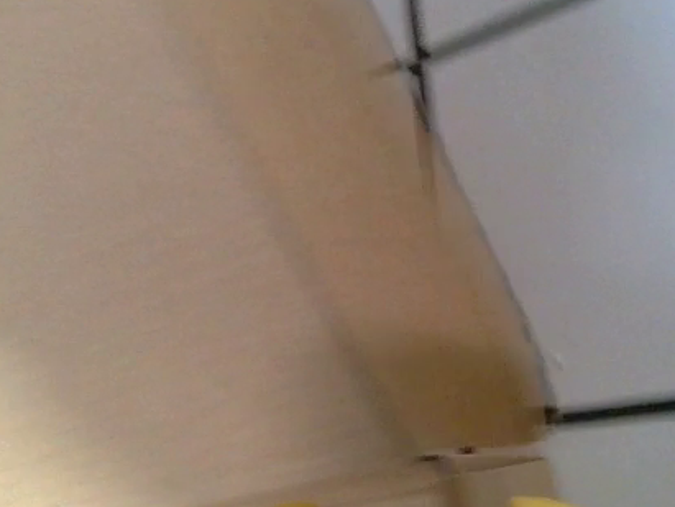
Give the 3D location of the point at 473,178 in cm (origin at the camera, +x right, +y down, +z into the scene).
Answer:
(3.5, -1.9, 16.3)

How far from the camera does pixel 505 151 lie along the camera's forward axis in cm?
15.9

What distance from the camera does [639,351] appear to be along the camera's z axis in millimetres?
131

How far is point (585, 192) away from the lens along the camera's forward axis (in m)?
0.145

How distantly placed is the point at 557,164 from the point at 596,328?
0.132 feet

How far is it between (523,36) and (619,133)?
0.038 meters

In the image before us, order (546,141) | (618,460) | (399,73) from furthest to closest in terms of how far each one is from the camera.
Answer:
(399,73), (546,141), (618,460)

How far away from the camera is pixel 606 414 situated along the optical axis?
132 millimetres

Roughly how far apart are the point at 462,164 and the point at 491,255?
26 millimetres

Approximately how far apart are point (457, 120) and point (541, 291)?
0.169 ft

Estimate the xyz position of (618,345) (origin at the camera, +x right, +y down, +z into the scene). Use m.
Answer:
(0.060, 0.020, 0.133)

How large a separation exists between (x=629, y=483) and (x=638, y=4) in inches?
4.23

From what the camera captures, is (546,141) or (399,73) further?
(399,73)

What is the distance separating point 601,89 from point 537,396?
73 millimetres

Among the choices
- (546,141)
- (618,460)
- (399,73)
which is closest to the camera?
(618,460)

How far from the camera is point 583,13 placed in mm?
155

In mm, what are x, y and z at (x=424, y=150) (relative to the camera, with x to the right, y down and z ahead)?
(23, -27, 174)

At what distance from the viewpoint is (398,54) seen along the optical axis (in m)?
0.186

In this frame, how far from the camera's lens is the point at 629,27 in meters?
0.147

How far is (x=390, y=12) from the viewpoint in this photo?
19.1cm

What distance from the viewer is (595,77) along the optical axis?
5.88 inches
